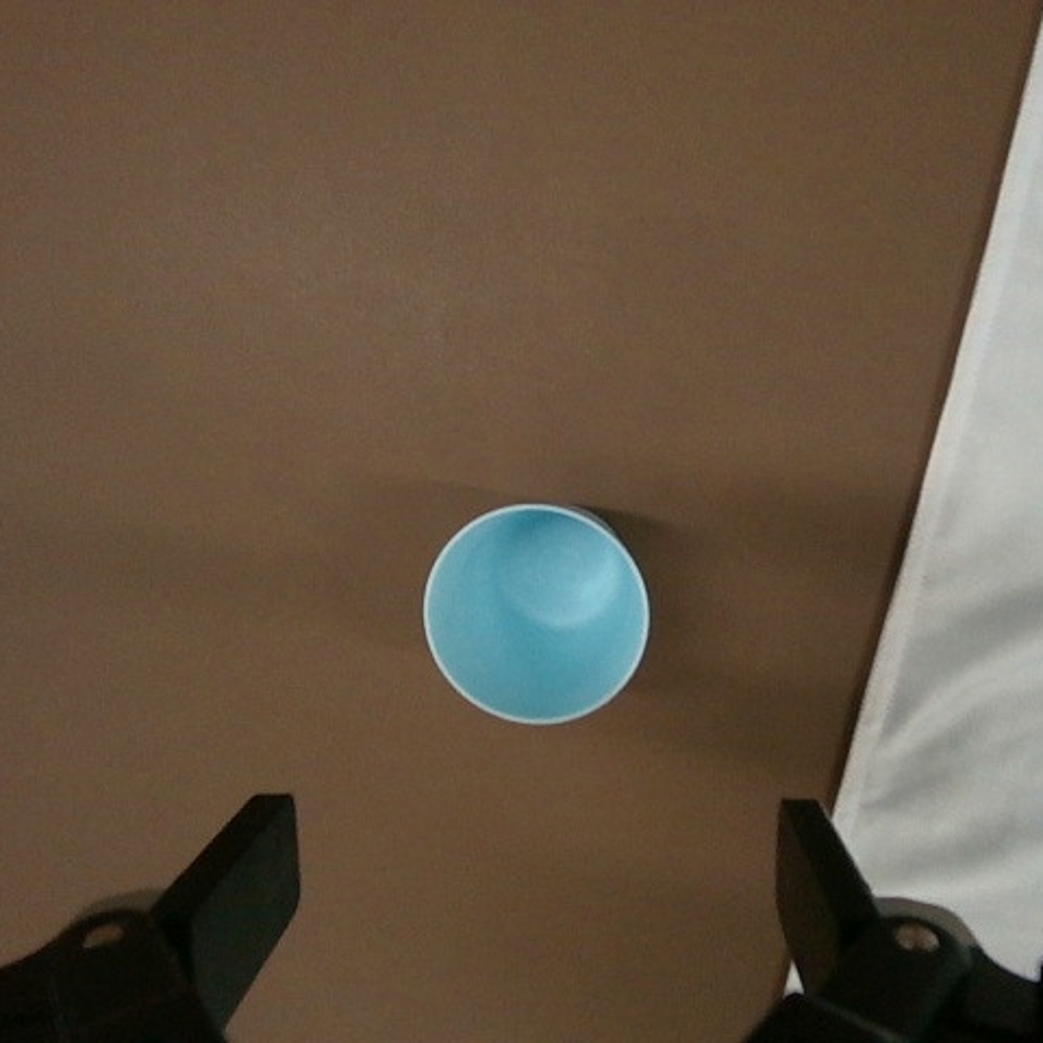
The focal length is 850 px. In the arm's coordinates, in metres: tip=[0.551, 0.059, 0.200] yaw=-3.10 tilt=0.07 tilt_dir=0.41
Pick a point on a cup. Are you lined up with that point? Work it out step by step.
Cup: at (535, 607)
Where the gripper would land: (594, 632)
Offset right in the image ≈ -0.027 m
Offset up in the image ≈ 0.007 m
Image right, in the arm's axes = (cos(yaw), sin(yaw)) = (cos(-3.10), sin(-3.10)) = (-0.999, -0.042)
Image up, in the arm's axes = (-sin(yaw), cos(yaw)) = (0.042, -0.999)
Move = offset right × image right + offset up × image up = -0.027 × (-0.999, -0.042) + 0.007 × (0.042, -0.999) = (0.027, -0.006) m
New position = tip + move = (0.551, 0.059) + (0.027, -0.006) = (0.578, 0.053) m
Length of the move = √(0.027² + (-0.006)²) = 0.028 m
Lined up (within 0.02 m)? 0.028 ≥ 0.02, so no
